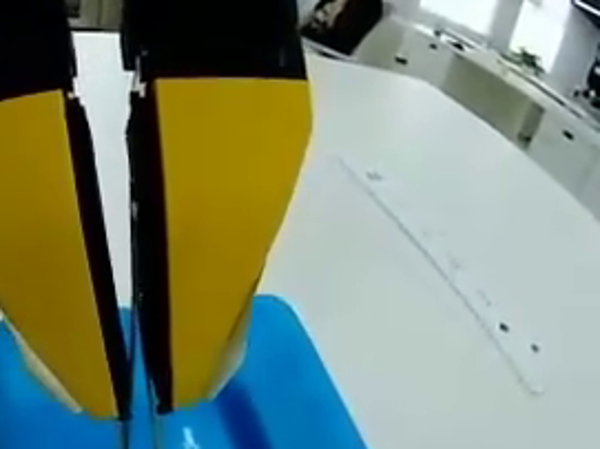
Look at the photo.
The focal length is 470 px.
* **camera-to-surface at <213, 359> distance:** 6.2cm
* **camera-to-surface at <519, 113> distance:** 284.5cm
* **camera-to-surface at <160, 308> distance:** 5.9cm
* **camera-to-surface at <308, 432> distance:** 16.7cm
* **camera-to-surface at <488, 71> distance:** 277.4cm
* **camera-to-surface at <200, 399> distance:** 6.3cm
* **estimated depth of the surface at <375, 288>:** 32.0cm
